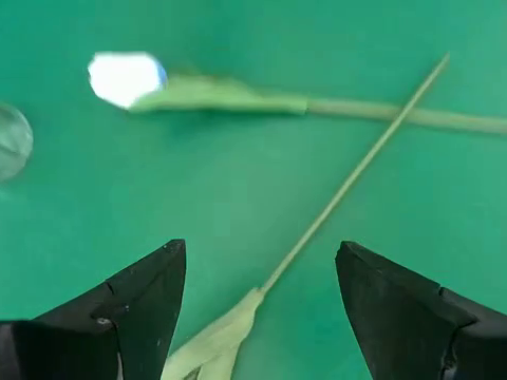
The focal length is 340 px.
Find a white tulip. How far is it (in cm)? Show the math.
Position in the image: (128, 75)
Opposite edges: (90, 80), (165, 80)
Apparent size = 165 - 90 = 75 px
Physical size ~ 4.9 cm
Depth = focal length * physical size / apparent size = 340 * 4.9 / 75 = 22.2 cm
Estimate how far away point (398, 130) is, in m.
0.213
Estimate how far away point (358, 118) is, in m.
0.219
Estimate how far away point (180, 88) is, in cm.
21.1
